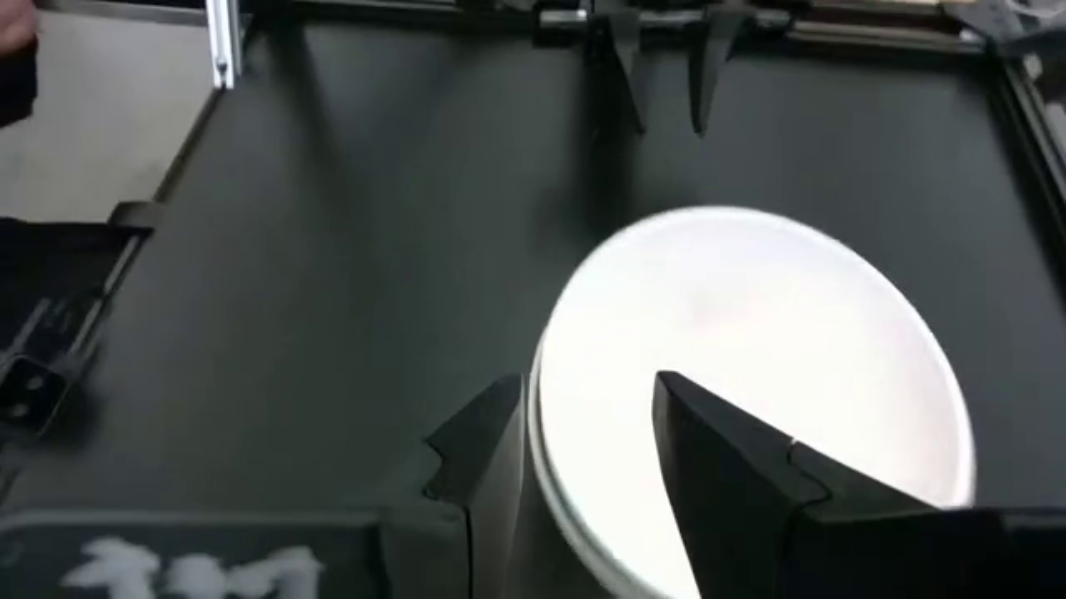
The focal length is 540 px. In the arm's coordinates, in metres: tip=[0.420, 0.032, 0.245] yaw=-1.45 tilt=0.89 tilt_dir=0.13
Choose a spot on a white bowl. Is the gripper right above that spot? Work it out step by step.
White bowl: pixel (720, 297)
Where the gripper would land: (556, 544)
Error right in the picture ≈ 0.064 m
Error up in the picture ≈ 0.075 m
Picture right, in the arm's axes = (cos(yaw), sin(yaw)) = (cos(-1.45), sin(-1.45)) = (0.121, -0.993)
Picture up, in the arm's axes = (-sin(yaw), cos(yaw)) = (0.993, 0.121)
Move = error right * picture right + error up * picture up = 0.064 * (0.121, -0.993) + 0.075 * (0.993, 0.121) = (0.082, -0.054) m
Target = tip + move = (0.420, 0.032) + (0.082, -0.054) = (0.502, -0.022) m
Length of the move = sqrt(0.082^2 + (-0.054)^2) = 0.098 m
Lined up (within 0.02 m)? 0.098 >= 0.02, so no
